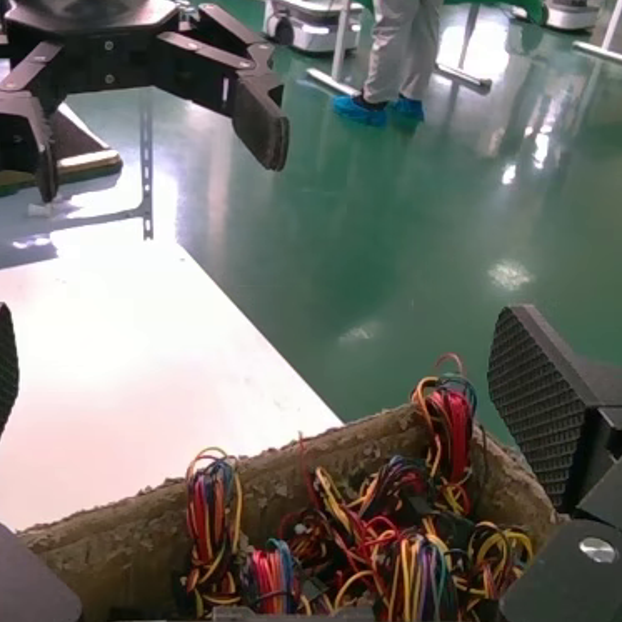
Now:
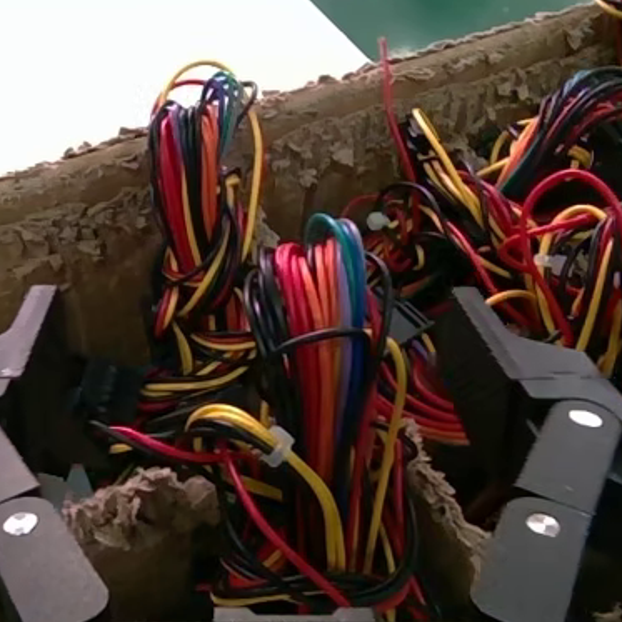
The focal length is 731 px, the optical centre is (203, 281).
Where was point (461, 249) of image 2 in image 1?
[341, 548]
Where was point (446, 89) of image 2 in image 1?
[335, 453]
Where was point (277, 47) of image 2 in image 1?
[232, 364]
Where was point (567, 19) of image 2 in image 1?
[398, 413]
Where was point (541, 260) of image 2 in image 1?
[374, 557]
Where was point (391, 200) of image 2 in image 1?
[307, 517]
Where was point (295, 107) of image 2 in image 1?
[256, 466]
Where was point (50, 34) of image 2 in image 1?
[60, 347]
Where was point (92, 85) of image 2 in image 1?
[93, 391]
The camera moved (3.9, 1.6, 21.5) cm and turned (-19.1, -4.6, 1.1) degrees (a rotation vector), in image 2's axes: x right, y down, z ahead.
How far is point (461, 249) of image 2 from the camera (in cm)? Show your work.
Same point in image 1: (341, 548)
Lens distortion: small
With the camera's turn undone = (341, 548) rotated by (19.1, 4.6, -1.1) degrees = (396, 292)
Parallax in x = 396 - 461 = -65 px
Pixels from centre = 396 - 203 = 193 px
Depth = (focal length * move right - pixels from centre * move ahead) / parallax = (731 * 3.9 - 193 * 21.5) / (-65) = (2850.9 - 4149.5) / (-65) = -1298.6 / (-65) = 20.0 cm
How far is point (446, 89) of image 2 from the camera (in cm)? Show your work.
Same point in image 1: (335, 453)
Lens distortion: small
With the camera's turn undone = (335, 453) rotated by (19.1, 4.6, -1.1) degrees = (395, 204)
Parallax in y = 204 - 89 = 115 px
Pixels from centre = 204 - 281 = -77 px
Depth = (focal length * move down - pixels from centre * move ahead) / parallax = (731 * 1.6 - (-77) * 21.5) / 115 = (1169.6 - (-1655.5)) / 115 = 2825.1 / 115 = 24.6 cm
